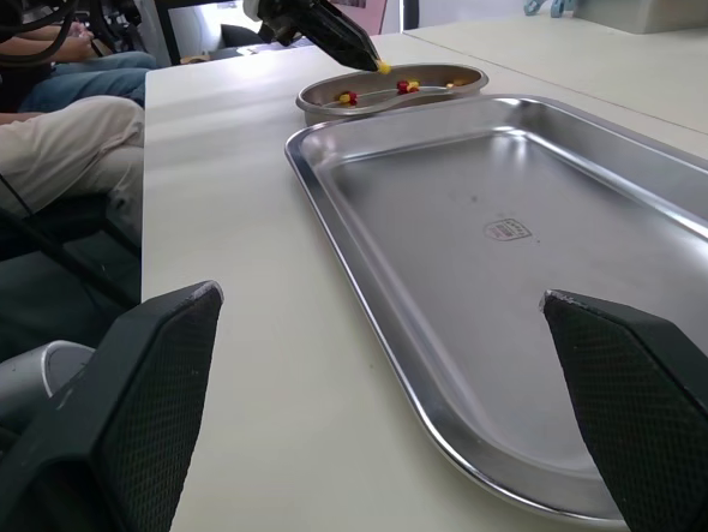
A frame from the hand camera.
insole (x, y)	insole not found
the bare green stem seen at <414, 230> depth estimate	no bare green stem in view
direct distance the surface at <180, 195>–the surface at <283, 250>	5 inches
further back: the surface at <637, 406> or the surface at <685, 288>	the surface at <685, 288>
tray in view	yes
